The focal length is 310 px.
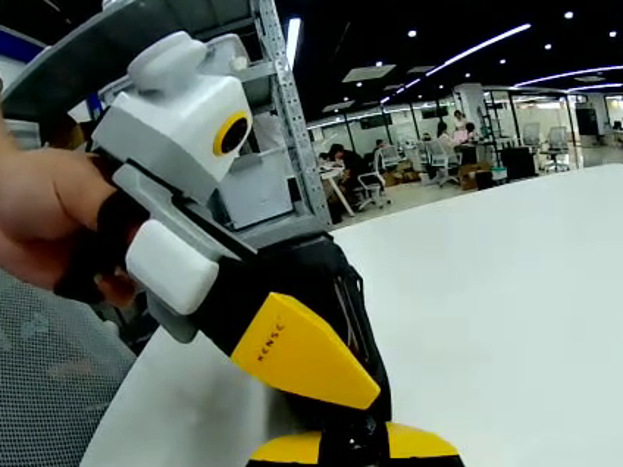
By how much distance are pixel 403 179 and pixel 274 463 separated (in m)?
5.696

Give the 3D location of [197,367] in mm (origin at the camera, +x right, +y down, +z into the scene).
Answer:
(-97, 106, 227)

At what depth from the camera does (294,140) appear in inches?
37.90

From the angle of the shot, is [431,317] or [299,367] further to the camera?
[431,317]

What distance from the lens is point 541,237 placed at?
0.872 ft

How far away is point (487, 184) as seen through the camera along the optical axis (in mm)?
3812

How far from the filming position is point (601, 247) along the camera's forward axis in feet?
0.653

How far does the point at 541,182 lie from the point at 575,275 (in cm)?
46.5

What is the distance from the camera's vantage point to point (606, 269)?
0.165 m

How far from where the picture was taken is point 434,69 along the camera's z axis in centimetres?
507.6

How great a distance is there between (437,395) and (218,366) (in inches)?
6.61

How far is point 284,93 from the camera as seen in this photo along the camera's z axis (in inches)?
36.41

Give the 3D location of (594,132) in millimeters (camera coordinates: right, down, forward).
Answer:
(5205, -2269, 3897)

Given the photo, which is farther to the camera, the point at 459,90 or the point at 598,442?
the point at 459,90

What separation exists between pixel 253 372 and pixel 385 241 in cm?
34.0

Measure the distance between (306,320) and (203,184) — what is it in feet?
0.377

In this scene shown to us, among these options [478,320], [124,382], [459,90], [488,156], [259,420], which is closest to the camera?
[259,420]

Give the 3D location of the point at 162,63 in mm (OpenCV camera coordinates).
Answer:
(-75, -85, 124)

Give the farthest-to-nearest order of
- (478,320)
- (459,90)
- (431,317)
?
1. (459,90)
2. (431,317)
3. (478,320)

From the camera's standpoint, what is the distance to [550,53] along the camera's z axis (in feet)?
12.111

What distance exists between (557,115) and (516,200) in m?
6.203

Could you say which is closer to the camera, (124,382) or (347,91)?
(124,382)

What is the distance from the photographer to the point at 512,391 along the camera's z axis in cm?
11.0
